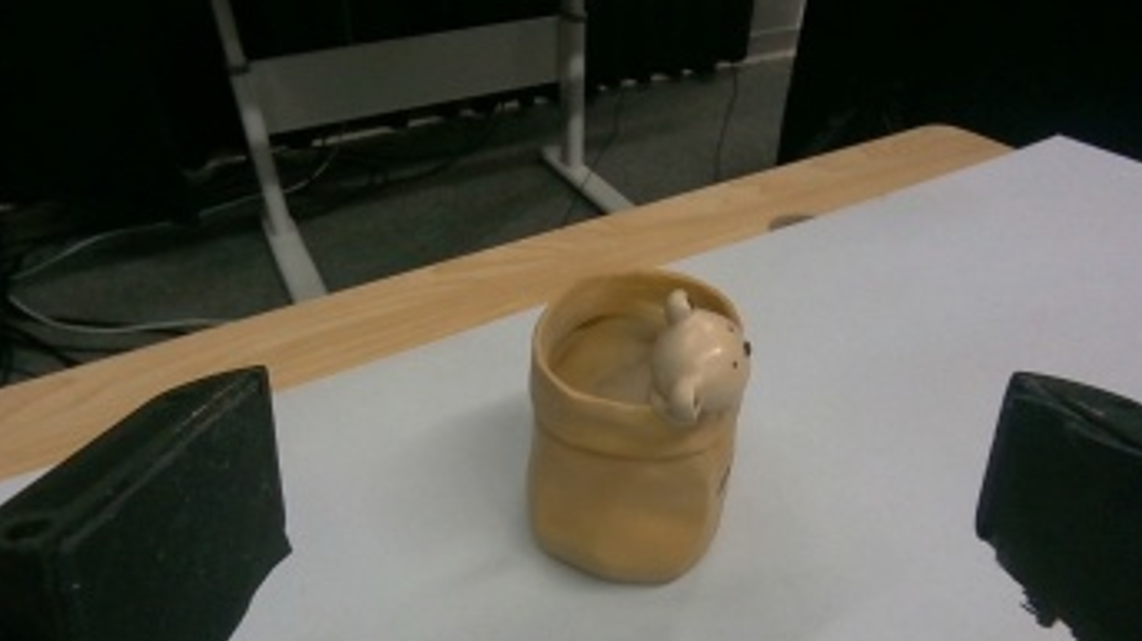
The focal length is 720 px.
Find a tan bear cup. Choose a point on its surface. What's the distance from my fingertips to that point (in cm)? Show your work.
Where the fingertips would meet: at (622, 417), depth ≈ 11.4 cm
Tan bear cup: at (605, 493), depth ≈ 22.3 cm
Forward = object depth - fingertip depth = 22.3 - 11.4 = 10.9 cm
Right of the fingertips ≈ 0.4 cm
Down from the fingertips ≈ 3.1 cm
Total distance = √(forward² + right² + down²) = √(10.9² + 0.4² + 3.1²) = 11.3 cm
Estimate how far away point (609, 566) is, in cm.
23.9
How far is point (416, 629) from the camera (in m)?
0.235
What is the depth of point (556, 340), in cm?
24.6
